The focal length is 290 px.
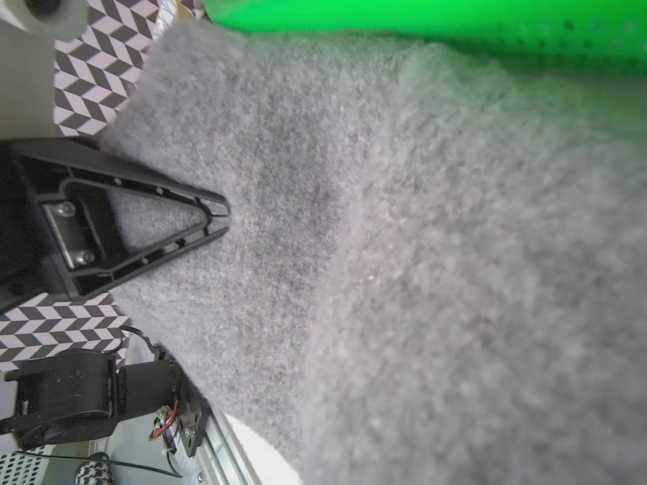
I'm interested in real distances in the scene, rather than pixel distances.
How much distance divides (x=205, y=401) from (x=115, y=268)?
246mm

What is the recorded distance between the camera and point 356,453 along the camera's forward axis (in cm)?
6.6

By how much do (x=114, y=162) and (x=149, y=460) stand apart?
1.615ft

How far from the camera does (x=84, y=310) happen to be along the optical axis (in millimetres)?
585

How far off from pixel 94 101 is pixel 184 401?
464mm

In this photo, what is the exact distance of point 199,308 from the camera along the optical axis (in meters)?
0.153

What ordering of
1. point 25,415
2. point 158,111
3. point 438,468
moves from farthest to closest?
point 25,415, point 158,111, point 438,468

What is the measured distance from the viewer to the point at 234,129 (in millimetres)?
138

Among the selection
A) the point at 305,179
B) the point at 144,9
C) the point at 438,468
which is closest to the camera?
the point at 438,468

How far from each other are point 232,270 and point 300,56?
96 mm

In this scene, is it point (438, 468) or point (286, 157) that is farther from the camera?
point (286, 157)

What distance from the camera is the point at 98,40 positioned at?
19.04 inches

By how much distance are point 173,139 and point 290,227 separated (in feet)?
0.230

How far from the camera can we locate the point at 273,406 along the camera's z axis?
0.450ft

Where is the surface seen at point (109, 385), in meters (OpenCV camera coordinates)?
(-0.237, 0.149, 0.340)

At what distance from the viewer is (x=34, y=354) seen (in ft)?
1.854

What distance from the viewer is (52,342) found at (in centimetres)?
57.4

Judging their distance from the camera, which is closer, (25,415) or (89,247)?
(89,247)

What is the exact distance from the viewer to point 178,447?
38.1 centimetres

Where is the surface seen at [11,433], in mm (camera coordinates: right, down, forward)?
(-285, 164, 288)

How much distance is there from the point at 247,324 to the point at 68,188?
95 millimetres

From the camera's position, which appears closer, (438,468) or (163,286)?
(438,468)

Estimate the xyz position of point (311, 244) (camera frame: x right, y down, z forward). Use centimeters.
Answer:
(-0.4, 0.1, 12.3)
